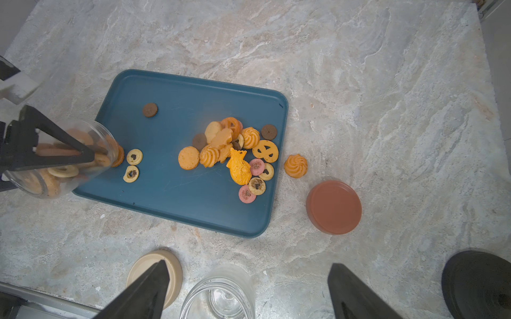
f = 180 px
Calling sorted(objects, key=lambda o: o.y) on pixel coordinates with y pointing down, which is last, the reddish-brown lid or the brown cookie at pixel (268, 132)? Answer in JSON.
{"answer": "the reddish-brown lid"}
Should I tell a person facing the camera to turn to their right from the yellow fish-shaped cookie at pixel (238, 165) to find the reddish-brown lid? Answer in JSON.
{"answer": "no"}
Interpolating halfway from the reddish-brown lid toward the yellow fish-shaped cookie at pixel (238, 165), is the new point to the left or right of where you started? Answer in JSON.
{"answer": "left"}
When a scanner sweeps this picture from top to bottom, does it reach the brown cookie at pixel (268, 132) earlier than the reddish-brown lid? Answer in JSON.
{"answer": "yes"}
